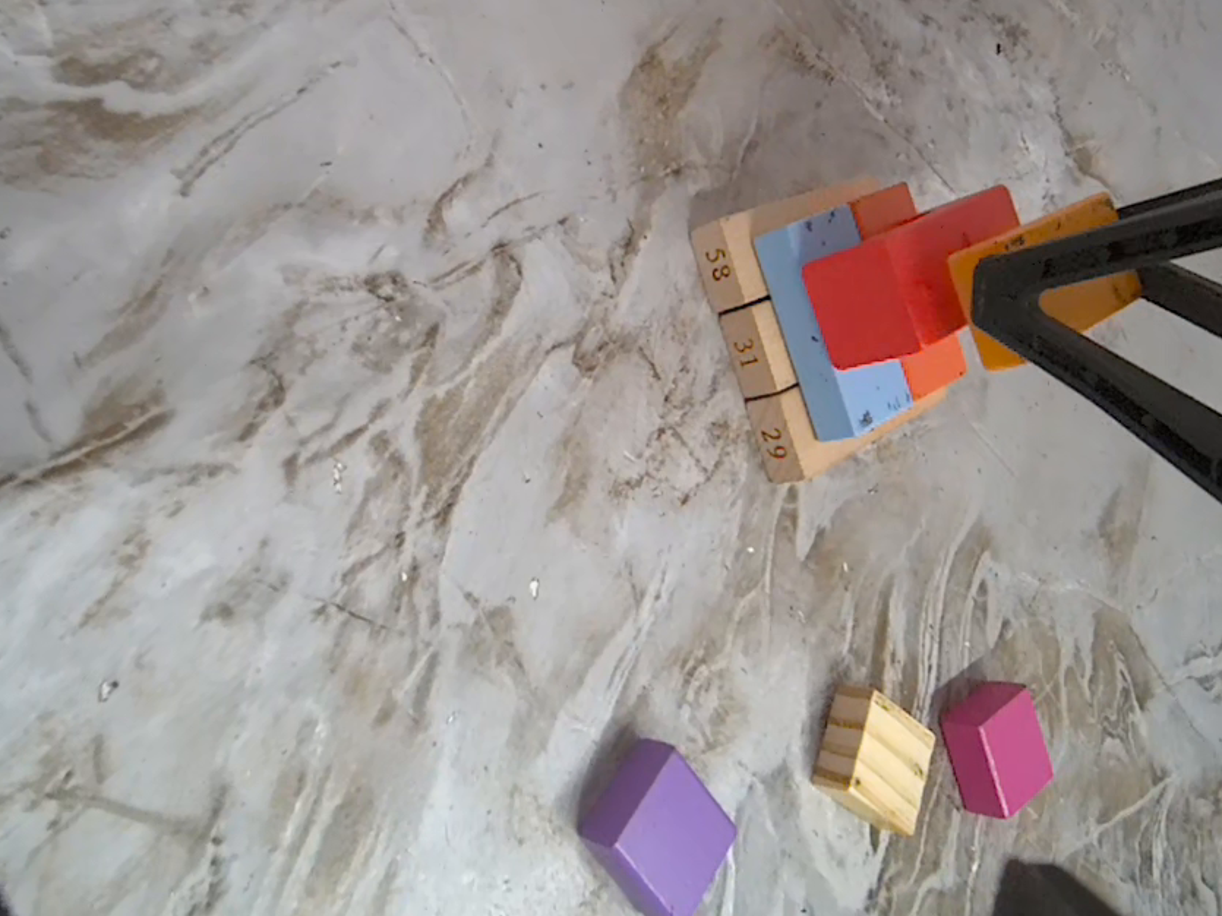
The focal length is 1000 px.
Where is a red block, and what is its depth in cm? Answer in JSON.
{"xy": [883, 290], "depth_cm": 26.2}
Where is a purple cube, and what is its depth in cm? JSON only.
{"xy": [659, 827], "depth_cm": 24.7}
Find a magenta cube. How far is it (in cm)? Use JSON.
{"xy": [990, 729], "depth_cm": 31.8}
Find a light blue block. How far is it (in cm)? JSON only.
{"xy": [853, 400], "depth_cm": 28.7}
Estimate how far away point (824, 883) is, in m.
0.292
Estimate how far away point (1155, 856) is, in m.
0.379
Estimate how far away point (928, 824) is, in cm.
31.7
